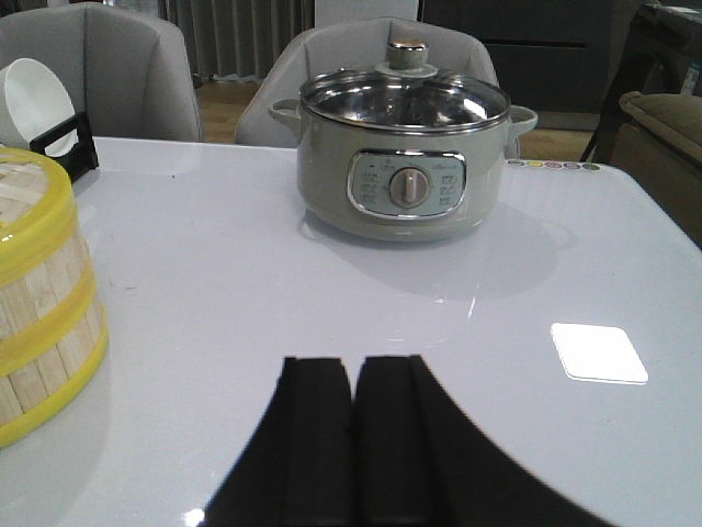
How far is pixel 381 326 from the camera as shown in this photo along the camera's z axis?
0.484m

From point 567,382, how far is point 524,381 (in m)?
0.035

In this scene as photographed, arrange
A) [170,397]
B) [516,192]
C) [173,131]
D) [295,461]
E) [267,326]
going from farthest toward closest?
[173,131], [516,192], [267,326], [170,397], [295,461]

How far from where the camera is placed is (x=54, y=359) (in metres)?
0.380

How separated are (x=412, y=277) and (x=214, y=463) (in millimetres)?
274

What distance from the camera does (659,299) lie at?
0.543 m

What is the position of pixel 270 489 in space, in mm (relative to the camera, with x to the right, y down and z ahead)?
(-10, 31, 72)

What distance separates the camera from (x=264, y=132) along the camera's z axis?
0.917m

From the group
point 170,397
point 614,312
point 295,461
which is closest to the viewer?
point 295,461

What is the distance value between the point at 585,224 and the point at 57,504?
61.0 centimetres

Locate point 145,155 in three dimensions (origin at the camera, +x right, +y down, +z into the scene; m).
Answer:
(-0.299, -0.141, 0.803)

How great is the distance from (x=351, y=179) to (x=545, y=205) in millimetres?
302

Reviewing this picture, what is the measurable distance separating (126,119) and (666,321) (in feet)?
2.889

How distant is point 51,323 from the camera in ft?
1.214

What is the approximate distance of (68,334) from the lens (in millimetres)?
388

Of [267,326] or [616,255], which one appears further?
[616,255]

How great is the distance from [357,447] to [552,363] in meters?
0.413

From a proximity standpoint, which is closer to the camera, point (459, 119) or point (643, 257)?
point (459, 119)

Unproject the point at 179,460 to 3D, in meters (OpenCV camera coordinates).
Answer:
(-0.112, 0.140, 0.363)

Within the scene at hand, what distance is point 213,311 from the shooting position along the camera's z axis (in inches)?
19.62

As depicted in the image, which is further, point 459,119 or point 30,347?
point 459,119

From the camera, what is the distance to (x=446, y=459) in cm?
7.4

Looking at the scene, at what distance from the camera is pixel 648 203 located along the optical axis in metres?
0.731
